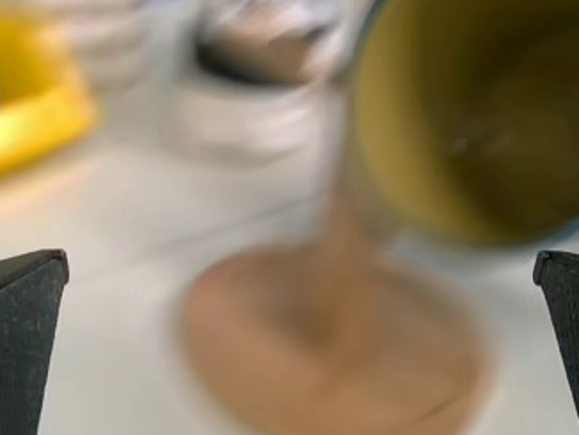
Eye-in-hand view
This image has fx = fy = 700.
camera-to-surface at (457, 430) distance: 273 mm
camera-to-surface at (317, 402) distance: 266 mm
the surface at (11, 343) → the surface at (31, 379) length: 9 mm
Euclidean the surface at (29, 409)–the surface at (317, 402): 192 mm
lens-to-surface at (29, 409) distance: 84 mm
